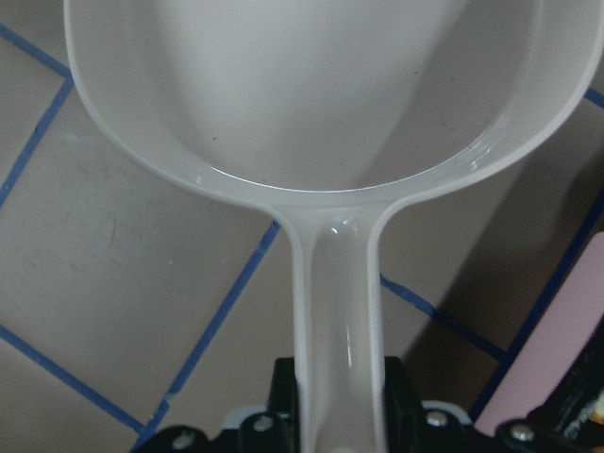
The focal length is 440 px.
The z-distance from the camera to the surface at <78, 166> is 41 cm.
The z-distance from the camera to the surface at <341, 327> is 14 cm.
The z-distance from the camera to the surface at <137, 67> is 22 cm.
